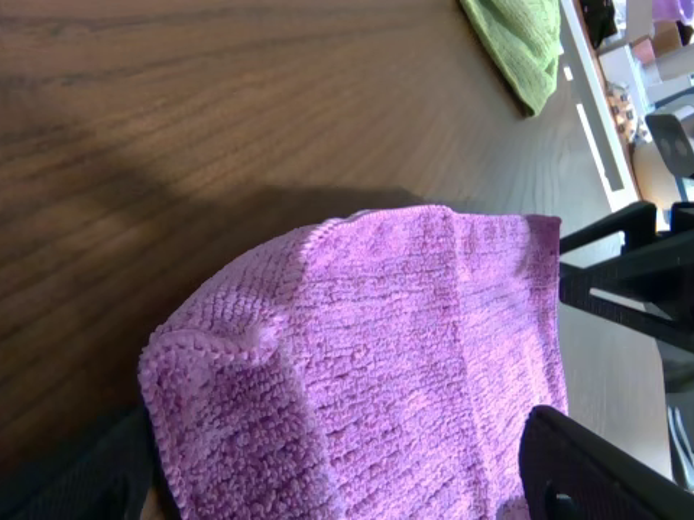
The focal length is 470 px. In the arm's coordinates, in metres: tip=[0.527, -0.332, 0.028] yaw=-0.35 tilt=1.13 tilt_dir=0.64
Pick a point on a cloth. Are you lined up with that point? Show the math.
Cloth: pixel (349, 369)
Going straight down, the gripper lands at: (278, 429)
Error right in the image: about 0.043 m
Error up in the image: about 0.021 m
Image right, in the arm's axes = (cos(yaw), sin(yaw)) = (cos(-0.35), sin(-0.35)) = (0.939, -0.343)
Image up, in the arm's axes = (-sin(yaw), cos(yaw)) = (0.343, 0.939)
Move = error right * image right + error up * image up = 0.043 * (0.939, -0.343) + 0.021 * (0.343, 0.939) = (0.048, 0.005) m
New position = tip + move = (0.527, -0.332) + (0.048, 0.005) = (0.575, -0.327) m
Length of the move = sqrt(0.048^2 + 0.005^2) = 0.048 m
Lined up (within 0.02 m)? 0.048 >= 0.02, so no
